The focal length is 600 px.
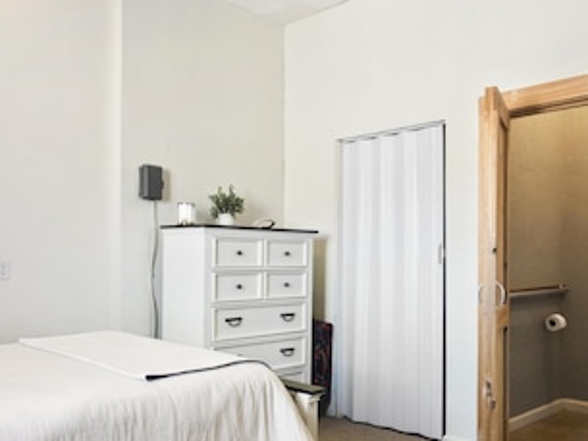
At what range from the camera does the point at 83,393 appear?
5.97ft

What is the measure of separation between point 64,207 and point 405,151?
206 centimetres

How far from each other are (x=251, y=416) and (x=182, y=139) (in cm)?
227

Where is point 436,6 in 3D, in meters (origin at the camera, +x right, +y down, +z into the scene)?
(0.86, -1.28, 3.65)

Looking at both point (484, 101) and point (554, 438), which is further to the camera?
point (554, 438)

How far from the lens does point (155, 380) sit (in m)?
1.99

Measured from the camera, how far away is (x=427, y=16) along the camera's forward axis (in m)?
3.70

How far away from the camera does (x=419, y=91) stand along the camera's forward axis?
147 inches

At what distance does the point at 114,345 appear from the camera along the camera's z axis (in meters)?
2.62

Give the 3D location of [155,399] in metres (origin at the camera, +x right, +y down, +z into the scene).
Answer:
(-0.43, 0.56, 1.88)

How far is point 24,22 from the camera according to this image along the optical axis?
339 cm

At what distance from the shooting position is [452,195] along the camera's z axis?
3513mm

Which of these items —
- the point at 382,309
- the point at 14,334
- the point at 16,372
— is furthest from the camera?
the point at 382,309

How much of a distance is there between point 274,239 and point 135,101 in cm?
118

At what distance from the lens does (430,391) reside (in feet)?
11.7

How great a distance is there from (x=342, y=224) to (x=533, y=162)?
55.3 inches

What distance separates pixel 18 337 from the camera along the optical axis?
327 centimetres

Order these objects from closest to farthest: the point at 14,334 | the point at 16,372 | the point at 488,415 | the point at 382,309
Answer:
the point at 16,372
the point at 488,415
the point at 14,334
the point at 382,309

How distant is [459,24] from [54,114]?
2374mm

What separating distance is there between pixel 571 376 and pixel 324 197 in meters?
2.28

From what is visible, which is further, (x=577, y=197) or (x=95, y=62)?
(x=577, y=197)

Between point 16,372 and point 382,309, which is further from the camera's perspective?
point 382,309

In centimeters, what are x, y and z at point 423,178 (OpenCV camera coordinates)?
(80, -25, 369)
